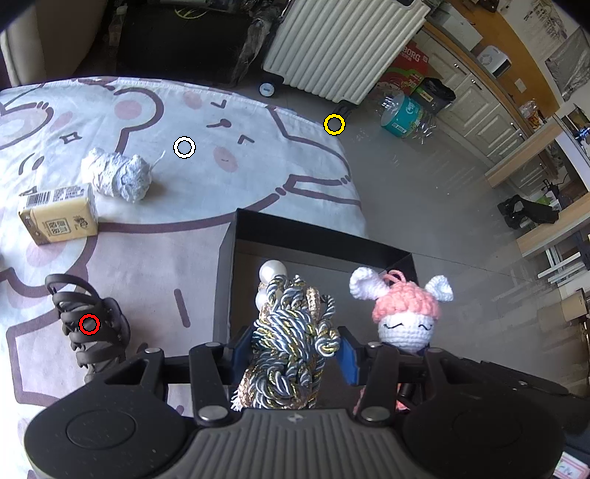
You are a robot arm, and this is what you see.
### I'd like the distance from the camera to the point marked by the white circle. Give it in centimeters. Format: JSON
{"value_cm": 30.6}

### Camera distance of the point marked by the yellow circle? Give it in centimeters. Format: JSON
{"value_cm": 81.0}

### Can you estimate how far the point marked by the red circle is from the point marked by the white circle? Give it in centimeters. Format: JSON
{"value_cm": 24.9}

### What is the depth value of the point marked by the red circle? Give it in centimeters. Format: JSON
{"value_cm": 14.7}

